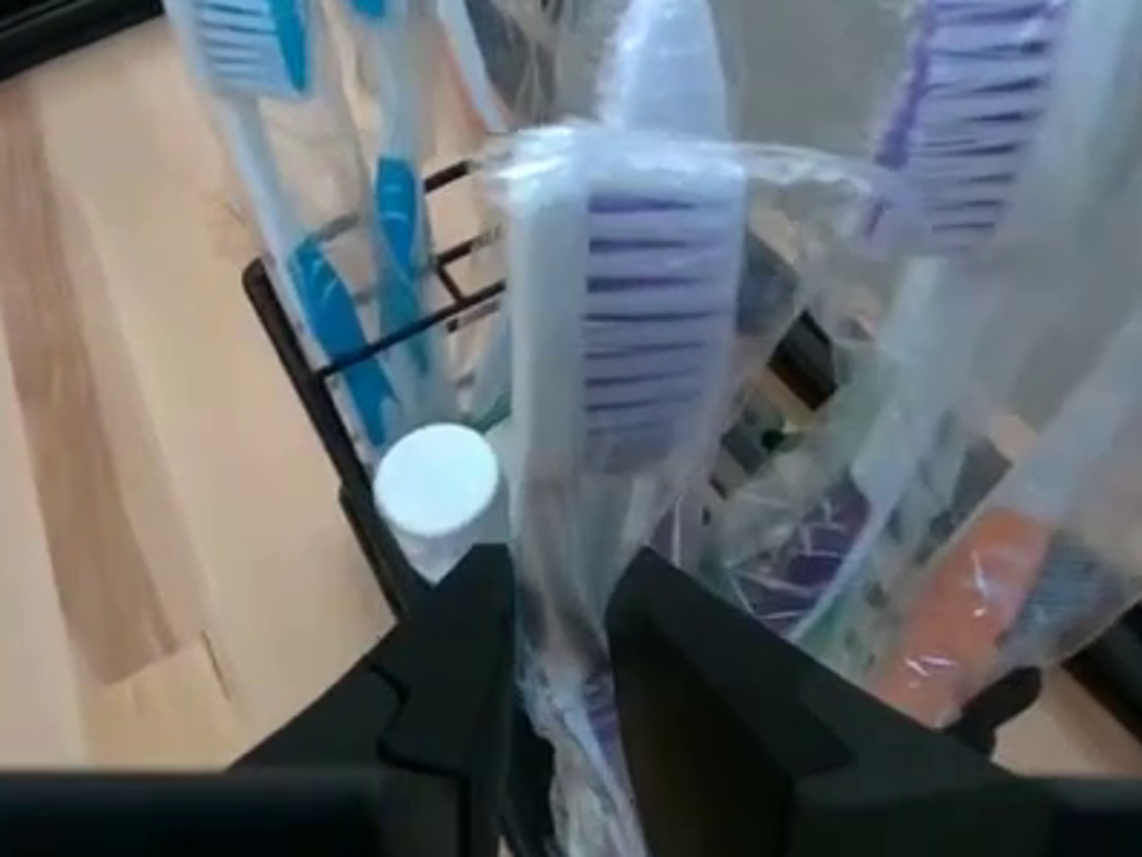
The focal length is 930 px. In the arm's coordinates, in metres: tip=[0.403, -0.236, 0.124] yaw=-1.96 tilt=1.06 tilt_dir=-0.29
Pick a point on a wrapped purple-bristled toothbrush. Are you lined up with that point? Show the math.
Wrapped purple-bristled toothbrush: pixel (622, 306)
Going straight down, the gripper lands at: (563, 580)
Offset right in the image ≈ 0.010 m
Offset up in the image ≈ 0.003 m
Image right, in the arm's axes = (cos(yaw), sin(yaw)) = (cos(-1.96), sin(-1.96)) = (-0.379, -0.925)
Image up, in the arm's axes = (-sin(yaw), cos(yaw)) = (0.925, -0.379)
Move = offset right × image right + offset up × image up = 0.010 × (-0.379, -0.925) + 0.003 × (0.925, -0.379) = (-0.001, -0.010) m
Target = tip + move = (0.403, -0.236) + (-0.001, -0.010) = (0.402, -0.246) m
Distance to move = √((-0.001)² + (-0.010)²) = 0.010 m
Lined up (within 0.02 m)? 0.010 < 0.02, so yes
